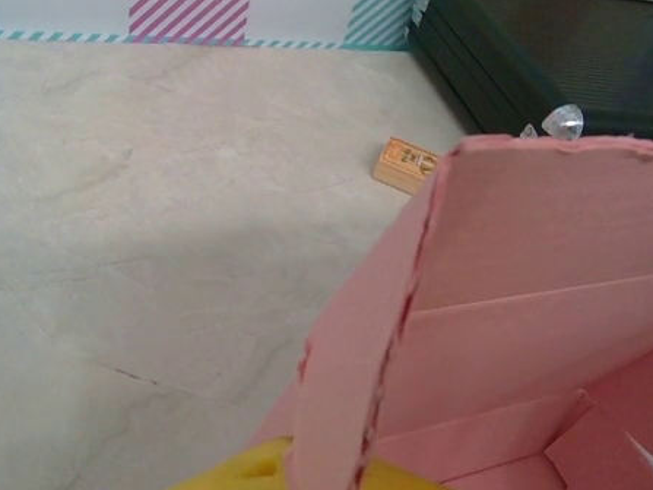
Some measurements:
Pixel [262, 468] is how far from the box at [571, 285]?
0.062 meters
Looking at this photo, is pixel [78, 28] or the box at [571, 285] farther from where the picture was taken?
Pixel [78, 28]
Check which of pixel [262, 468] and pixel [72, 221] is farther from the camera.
Pixel [72, 221]
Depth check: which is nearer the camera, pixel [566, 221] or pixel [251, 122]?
Pixel [566, 221]
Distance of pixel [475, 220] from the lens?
0.071 meters
